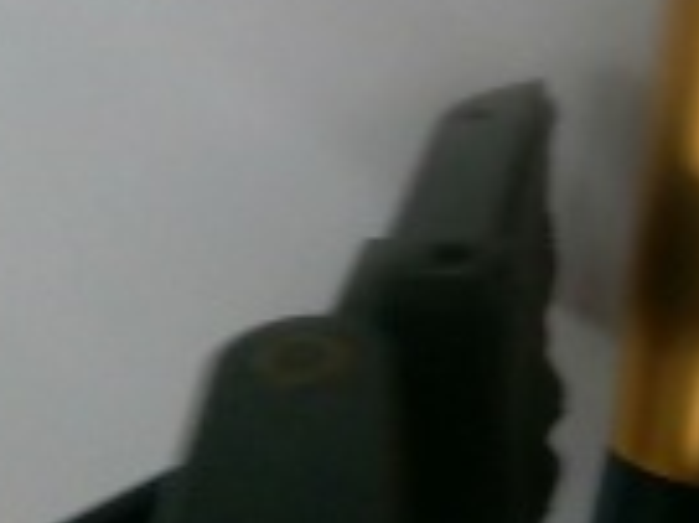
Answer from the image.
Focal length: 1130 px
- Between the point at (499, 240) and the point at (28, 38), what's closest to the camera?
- the point at (499, 240)
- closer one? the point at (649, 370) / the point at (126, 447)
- the point at (649, 370)
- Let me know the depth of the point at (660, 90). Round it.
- 8 centimeters
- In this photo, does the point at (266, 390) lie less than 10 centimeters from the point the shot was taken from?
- yes
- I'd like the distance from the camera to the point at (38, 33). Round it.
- 12 centimeters
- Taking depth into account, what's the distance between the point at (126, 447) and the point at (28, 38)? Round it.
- 4 centimeters
